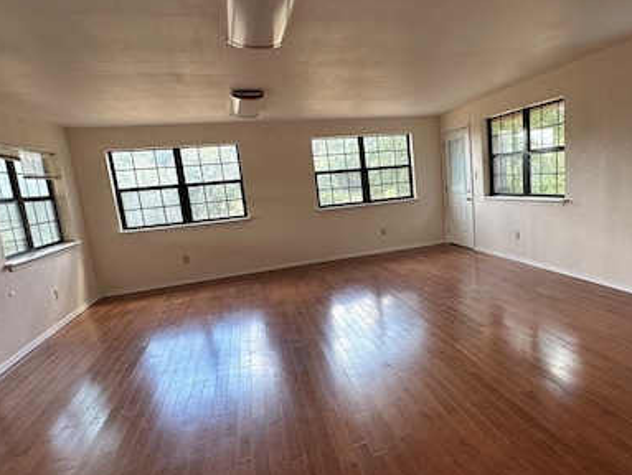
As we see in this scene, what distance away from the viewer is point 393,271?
5.98 metres

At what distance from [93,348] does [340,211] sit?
13.3 feet

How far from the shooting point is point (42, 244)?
562cm

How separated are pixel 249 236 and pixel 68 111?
280 cm

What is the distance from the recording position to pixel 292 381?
122 inches

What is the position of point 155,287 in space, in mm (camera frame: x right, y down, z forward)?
(-2315, 784, 6969)

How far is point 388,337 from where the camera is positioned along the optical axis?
3606 millimetres

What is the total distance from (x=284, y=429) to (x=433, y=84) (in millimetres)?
4041

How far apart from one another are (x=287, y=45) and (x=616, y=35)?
9.27 ft

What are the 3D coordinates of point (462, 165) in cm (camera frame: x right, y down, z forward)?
(258, -124, 675)

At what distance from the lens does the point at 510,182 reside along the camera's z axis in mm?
5679

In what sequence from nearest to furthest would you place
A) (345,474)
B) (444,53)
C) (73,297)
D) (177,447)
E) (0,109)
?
(345,474)
(177,447)
(444,53)
(0,109)
(73,297)

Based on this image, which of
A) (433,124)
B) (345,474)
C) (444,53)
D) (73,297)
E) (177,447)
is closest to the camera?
(345,474)

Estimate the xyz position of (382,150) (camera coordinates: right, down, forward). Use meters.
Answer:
(1.26, -1.55, 7.32)

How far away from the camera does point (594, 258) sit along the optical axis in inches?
161

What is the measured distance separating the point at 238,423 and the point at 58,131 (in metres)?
5.22

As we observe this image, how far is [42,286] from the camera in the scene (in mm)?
5172

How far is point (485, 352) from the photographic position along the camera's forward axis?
9.77ft

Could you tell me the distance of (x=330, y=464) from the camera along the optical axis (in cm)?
212

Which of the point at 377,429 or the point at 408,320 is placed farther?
the point at 408,320

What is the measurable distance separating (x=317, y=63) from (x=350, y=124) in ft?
11.3

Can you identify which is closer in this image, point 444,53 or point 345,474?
point 345,474

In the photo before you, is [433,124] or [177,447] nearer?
[177,447]
